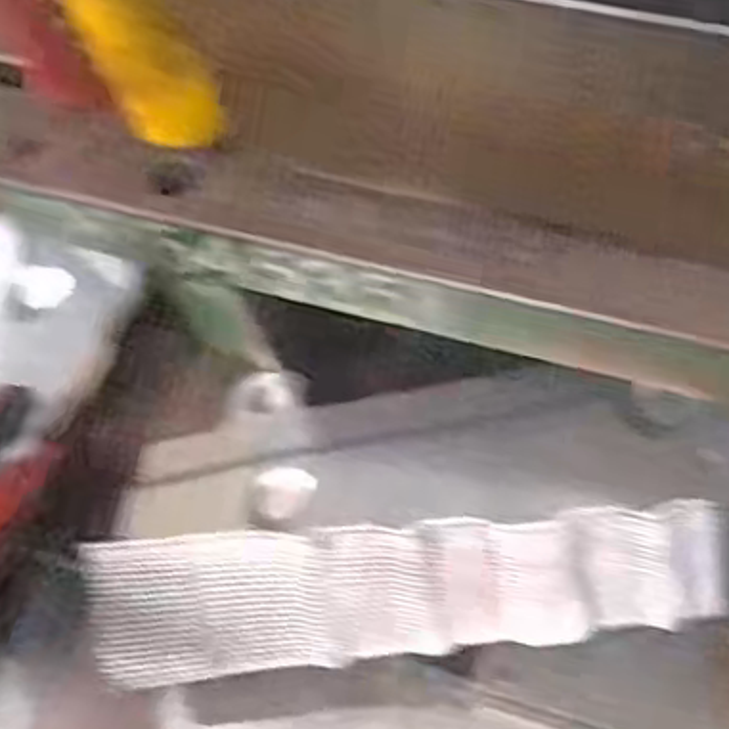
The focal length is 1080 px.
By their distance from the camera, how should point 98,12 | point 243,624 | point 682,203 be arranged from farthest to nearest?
point 243,624 → point 98,12 → point 682,203

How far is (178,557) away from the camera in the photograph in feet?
1.547

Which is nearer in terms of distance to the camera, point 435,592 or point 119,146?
point 435,592

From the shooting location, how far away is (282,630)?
1.583 feet

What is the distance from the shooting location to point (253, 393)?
22.02 inches

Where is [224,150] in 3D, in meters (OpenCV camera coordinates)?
(-0.057, -0.091, 0.472)

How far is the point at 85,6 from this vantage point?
42.9 centimetres

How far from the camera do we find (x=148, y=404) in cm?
61.8

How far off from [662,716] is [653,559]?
0.128 meters

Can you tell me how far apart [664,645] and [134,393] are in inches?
12.21

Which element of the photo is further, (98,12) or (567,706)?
(567,706)

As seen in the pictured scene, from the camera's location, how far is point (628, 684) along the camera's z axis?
50.0 centimetres

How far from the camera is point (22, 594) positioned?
596mm

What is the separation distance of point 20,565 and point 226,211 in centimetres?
21.6

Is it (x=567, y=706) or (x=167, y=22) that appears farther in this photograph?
(x=567, y=706)

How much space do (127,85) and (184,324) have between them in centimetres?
16.4

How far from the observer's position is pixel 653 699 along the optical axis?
49.4cm

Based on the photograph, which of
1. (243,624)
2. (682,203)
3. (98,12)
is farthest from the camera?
(243,624)

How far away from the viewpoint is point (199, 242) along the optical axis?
0.475 metres

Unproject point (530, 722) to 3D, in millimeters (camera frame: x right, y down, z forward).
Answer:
(81, 171, 518)

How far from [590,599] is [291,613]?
130mm

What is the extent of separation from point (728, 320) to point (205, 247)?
0.727 ft

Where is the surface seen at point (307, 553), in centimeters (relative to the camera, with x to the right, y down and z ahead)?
(-2.2, 7.7, 45.7)
